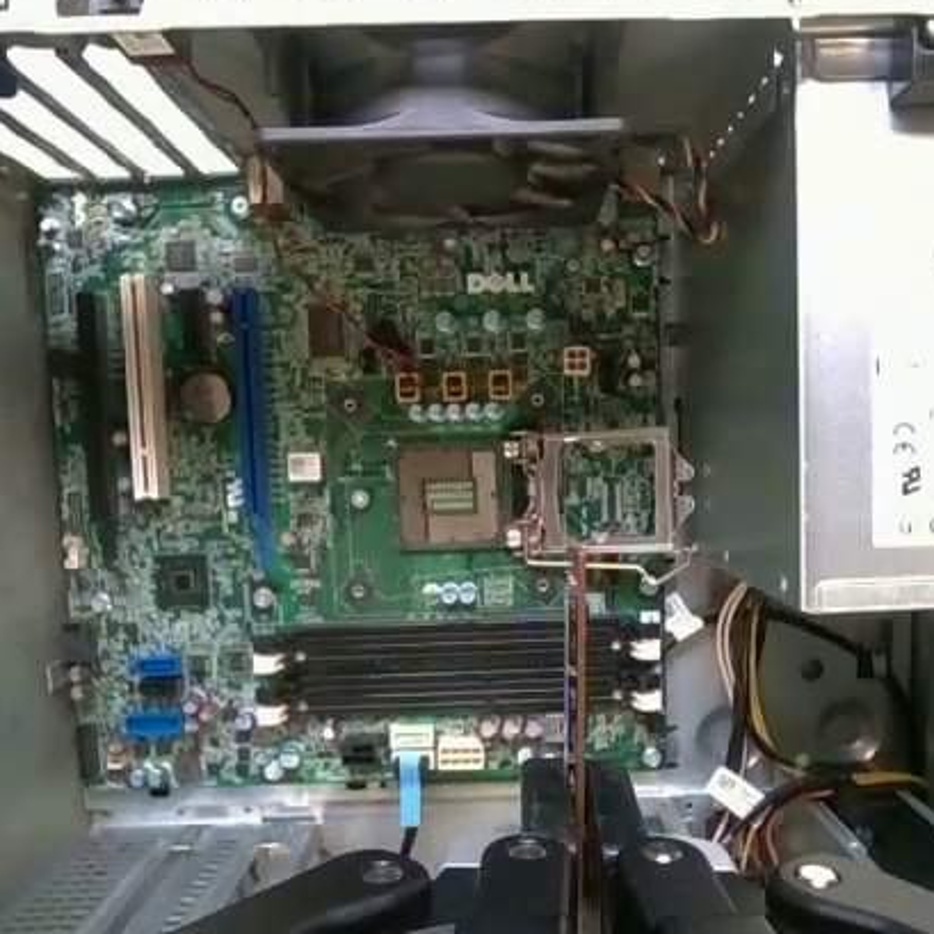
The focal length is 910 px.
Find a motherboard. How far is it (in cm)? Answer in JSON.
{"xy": [343, 451], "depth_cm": 36.4}
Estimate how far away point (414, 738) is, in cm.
37.0
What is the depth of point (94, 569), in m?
0.368
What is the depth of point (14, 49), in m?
0.237
